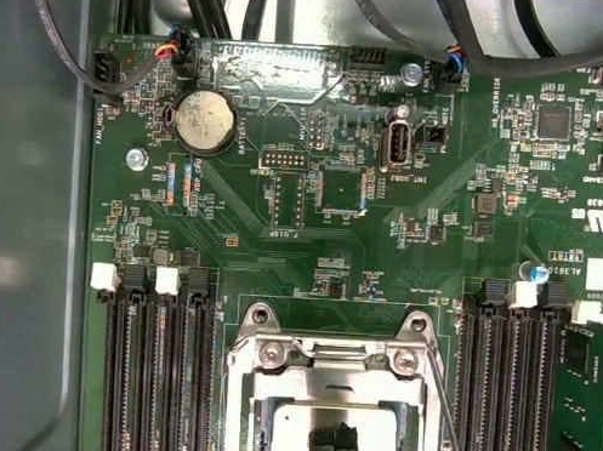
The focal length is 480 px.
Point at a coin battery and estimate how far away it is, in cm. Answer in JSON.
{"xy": [205, 119], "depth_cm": 16.2}
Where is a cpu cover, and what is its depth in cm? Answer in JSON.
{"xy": [320, 365], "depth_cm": 16.4}
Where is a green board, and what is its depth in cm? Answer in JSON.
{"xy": [308, 213], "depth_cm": 16.9}
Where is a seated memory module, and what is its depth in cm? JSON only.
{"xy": [590, 421], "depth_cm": 14.6}
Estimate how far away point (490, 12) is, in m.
0.182
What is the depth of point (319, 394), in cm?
16.3
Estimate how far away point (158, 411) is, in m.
0.169
